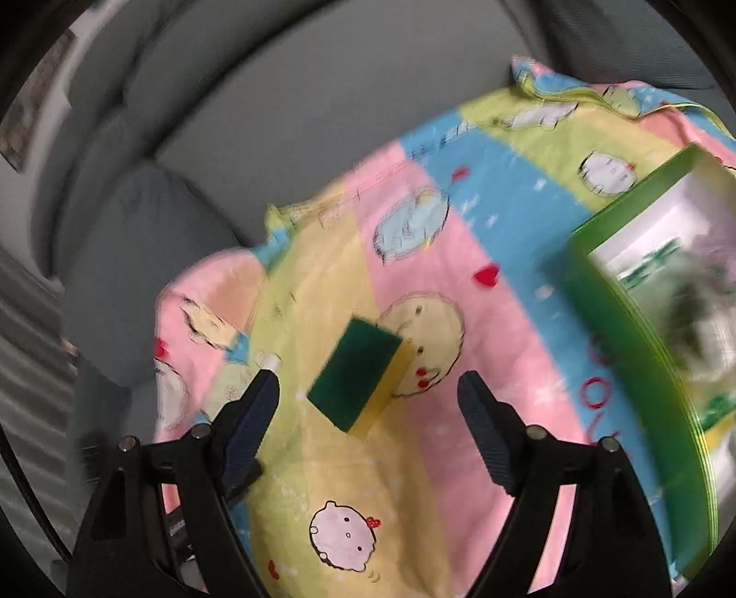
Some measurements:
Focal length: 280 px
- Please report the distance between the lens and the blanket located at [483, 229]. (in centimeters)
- Roughly 25.1 centimeters
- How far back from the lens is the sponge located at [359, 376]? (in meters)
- Roughly 0.218 meters
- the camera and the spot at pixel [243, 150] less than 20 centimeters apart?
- No
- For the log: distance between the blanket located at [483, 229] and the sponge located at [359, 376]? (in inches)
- Roughly 7.0 inches
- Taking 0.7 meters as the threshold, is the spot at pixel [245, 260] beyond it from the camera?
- No
